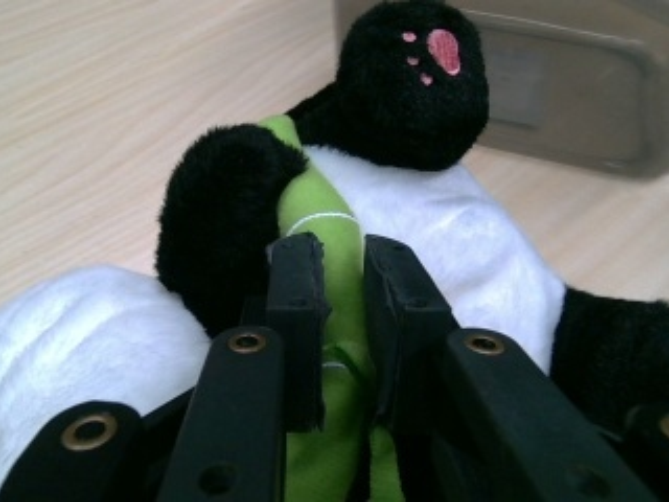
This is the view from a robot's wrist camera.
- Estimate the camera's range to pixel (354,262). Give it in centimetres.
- 11.6 centimetres
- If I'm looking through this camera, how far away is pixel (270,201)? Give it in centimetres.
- 13.8 centimetres
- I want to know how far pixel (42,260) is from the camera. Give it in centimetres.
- 23.1 centimetres
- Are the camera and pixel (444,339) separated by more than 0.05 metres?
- yes
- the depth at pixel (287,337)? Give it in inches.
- 3.1 inches
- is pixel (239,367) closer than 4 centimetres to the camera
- no
